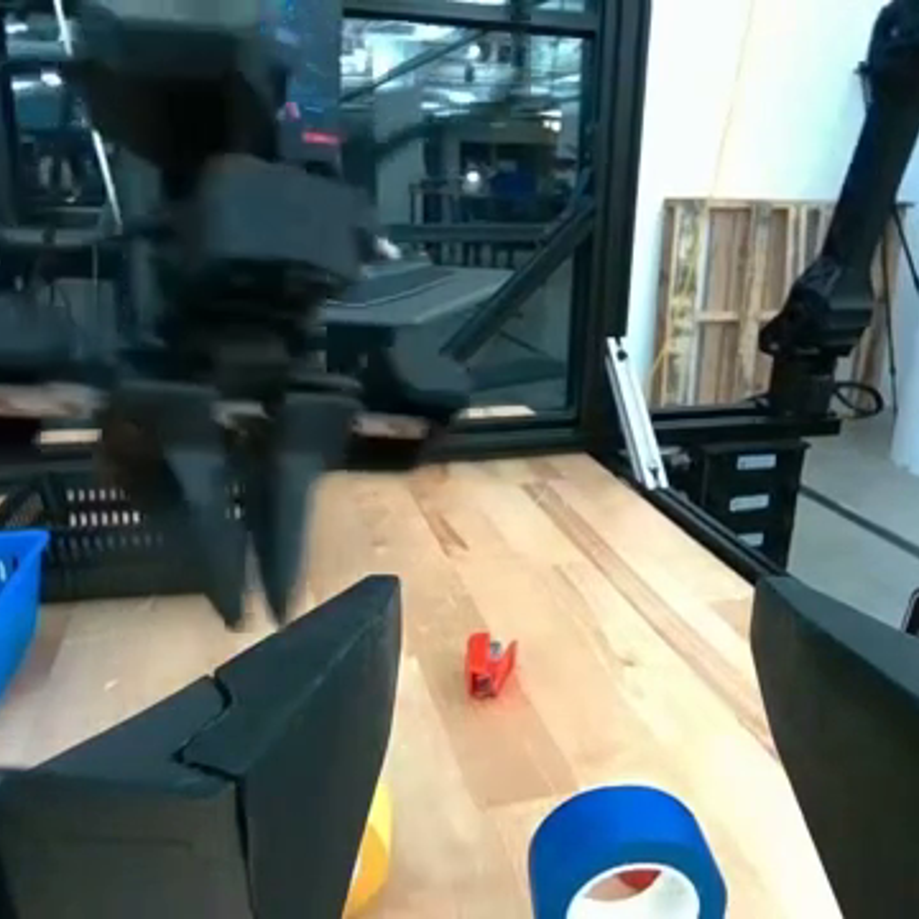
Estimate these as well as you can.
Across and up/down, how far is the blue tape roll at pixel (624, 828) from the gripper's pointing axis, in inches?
1.2 inches right; 5.7 inches down

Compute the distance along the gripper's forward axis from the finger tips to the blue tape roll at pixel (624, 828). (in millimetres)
approximately 112 millimetres

